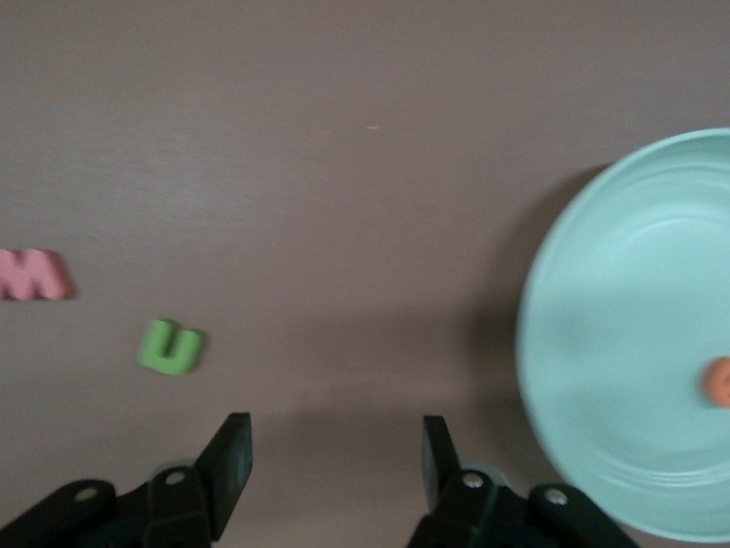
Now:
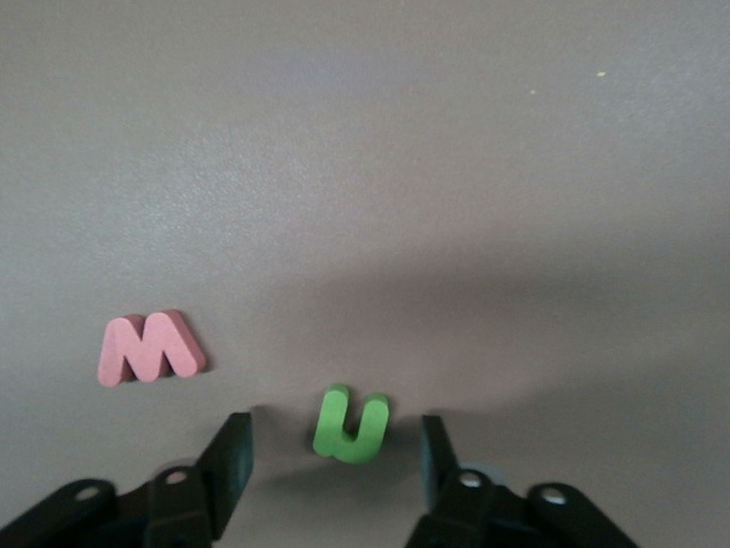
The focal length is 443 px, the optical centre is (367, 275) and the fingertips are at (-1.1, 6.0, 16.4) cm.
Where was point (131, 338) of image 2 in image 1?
[10, 265]
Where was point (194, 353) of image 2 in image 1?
[62, 283]
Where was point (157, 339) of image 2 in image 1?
[32, 269]
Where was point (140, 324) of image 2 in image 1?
[19, 256]
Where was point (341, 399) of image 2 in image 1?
[165, 328]
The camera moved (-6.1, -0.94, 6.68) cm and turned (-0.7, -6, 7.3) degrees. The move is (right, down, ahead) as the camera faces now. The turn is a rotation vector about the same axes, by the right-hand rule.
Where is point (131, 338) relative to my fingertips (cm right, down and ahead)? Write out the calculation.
In image 1: (10, 265)
Lens distortion: too large to triangulate
Depth by eye: about 15.3 cm
Right of the camera = (x - centre x) * depth / focal length = (131 - 367) * 15.3 / 443 = -8.2 cm
Down from the camera = (y - centre y) * depth / focal length = (338 - 275) * 15.3 / 443 = 2.2 cm
Offset = (right, down, depth) - fingertips = (-8.2, 2.2, 15.3) - (-1.1, 6.0, 16.4) = (-7.1, -3.8, -1.1) cm
Is that point where the fingertips would close? no
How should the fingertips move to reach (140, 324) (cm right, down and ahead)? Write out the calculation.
In image 1: (19, 256)
Lens distortion: too large to triangulate
Depth by eye: about 15.6 cm
Right of the camera = (x - centre x) * depth / focal length = (140 - 367) * 15.6 / 443 = -8.0 cm
Down from the camera = (y - centre y) * depth / focal length = (324 - 275) * 15.6 / 443 = 1.7 cm
Offset = (right, down, depth) - fingertips = (-8.0, 1.7, 15.6) - (-1.1, 6.0, 16.4) = (-6.9, -4.3, -0.8) cm
Is that point where the fingertips would close? no
